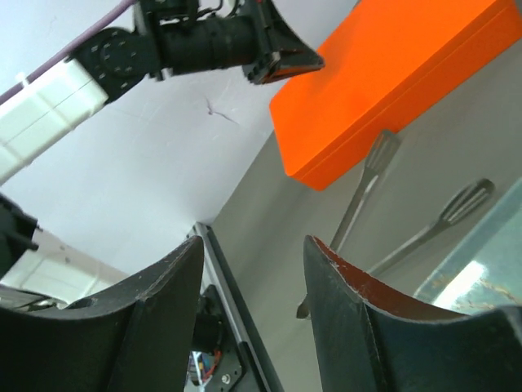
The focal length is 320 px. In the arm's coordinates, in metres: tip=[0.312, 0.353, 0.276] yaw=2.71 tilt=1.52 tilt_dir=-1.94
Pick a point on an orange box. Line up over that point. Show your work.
Orange box: at (397, 55)
Going straight down, the gripper lands at: (461, 332)
Error right in the picture: about 0.058 m, ignoring height (the point only appears left of the landing spot because of the viewpoint)
Error up in the picture: about 0.302 m
Picture right, in the arm's axes = (cos(yaw), sin(yaw)) = (cos(2.71), sin(2.71)) = (-0.908, 0.418)
Picture up, in the arm's axes = (-sin(yaw), cos(yaw)) = (-0.418, -0.908)
Move = error right * picture right + error up * picture up = 0.058 * (-0.908, 0.418) + 0.302 * (-0.418, -0.908) = (-0.179, -0.250) m
Target = tip + move = (0.312, 0.353) + (-0.179, -0.250) = (0.133, 0.103) m
Distance to move = sqrt((-0.179)^2 + (-0.250)^2) = 0.307 m
Lined up to begin with (within 0.02 m)? 0.307 >= 0.02, so no
